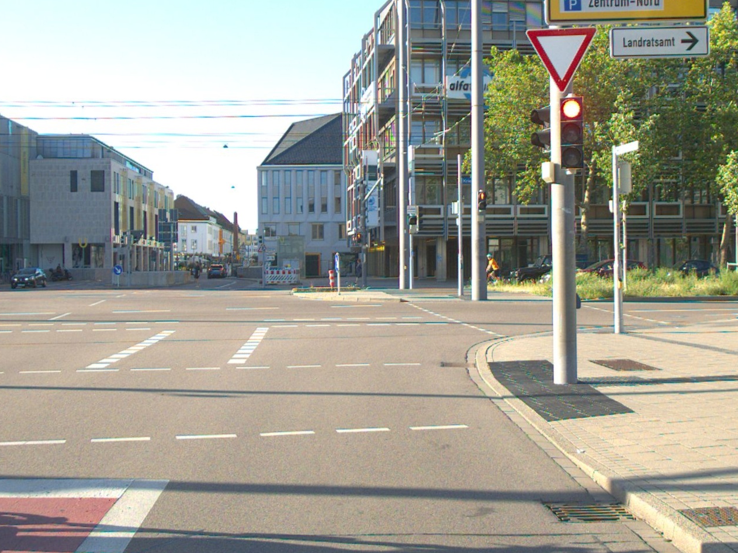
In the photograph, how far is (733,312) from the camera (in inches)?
965

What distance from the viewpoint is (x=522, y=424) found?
867 centimetres

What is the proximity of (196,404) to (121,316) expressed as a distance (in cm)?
1488

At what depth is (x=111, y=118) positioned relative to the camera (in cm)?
3615

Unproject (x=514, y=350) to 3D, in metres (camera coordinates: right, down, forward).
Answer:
(2.34, 1.13, 15.20)

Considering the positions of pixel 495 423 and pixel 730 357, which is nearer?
pixel 495 423

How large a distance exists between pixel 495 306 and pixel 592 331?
7683 mm

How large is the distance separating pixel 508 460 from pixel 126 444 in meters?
3.06

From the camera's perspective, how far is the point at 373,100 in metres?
67.0

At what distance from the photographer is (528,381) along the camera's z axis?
37.8 ft

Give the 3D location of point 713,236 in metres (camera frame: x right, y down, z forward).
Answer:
(27.01, -2.98, 73.93)

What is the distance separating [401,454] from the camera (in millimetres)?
7449

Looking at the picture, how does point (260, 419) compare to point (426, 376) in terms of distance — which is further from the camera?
point (426, 376)

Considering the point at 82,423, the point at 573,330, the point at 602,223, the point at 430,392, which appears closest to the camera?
the point at 82,423

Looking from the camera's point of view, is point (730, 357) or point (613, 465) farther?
point (730, 357)

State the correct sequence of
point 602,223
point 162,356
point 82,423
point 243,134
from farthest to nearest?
point 602,223
point 243,134
point 162,356
point 82,423

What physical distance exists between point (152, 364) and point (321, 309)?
1253cm

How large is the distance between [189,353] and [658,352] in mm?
7236

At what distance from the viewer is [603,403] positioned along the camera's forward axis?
31.6 ft

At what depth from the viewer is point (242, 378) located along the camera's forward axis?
11816 millimetres

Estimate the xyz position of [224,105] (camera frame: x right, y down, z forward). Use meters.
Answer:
(-5.20, -5.87, 33.85)

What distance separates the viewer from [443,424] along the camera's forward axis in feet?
28.3

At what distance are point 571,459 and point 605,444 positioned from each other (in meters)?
0.56
